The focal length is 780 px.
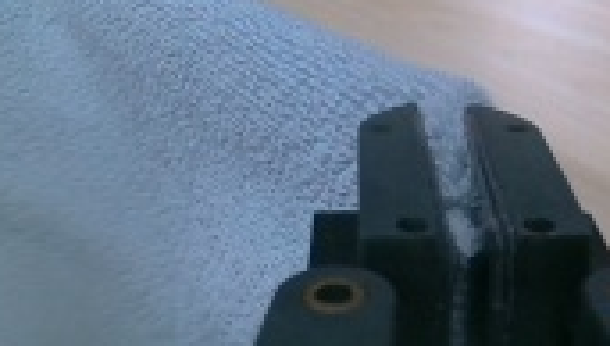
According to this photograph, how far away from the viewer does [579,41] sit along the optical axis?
38.6 cm

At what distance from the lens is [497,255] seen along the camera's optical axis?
0.080 m

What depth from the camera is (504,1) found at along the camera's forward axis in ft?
1.387

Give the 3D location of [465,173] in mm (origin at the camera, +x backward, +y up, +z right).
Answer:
(-99, 0, 21)

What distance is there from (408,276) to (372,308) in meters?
0.011

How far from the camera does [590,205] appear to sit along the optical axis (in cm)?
31.7

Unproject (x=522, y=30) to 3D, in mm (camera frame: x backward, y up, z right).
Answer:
(-403, 77, 117)

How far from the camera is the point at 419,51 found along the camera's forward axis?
41.1cm

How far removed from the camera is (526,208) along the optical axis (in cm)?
8.1

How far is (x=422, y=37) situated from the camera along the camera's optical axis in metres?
0.418

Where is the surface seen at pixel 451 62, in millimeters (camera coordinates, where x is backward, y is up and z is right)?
(-399, 58, 77)

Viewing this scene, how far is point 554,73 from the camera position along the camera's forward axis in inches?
14.75

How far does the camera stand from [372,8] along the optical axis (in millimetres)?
449
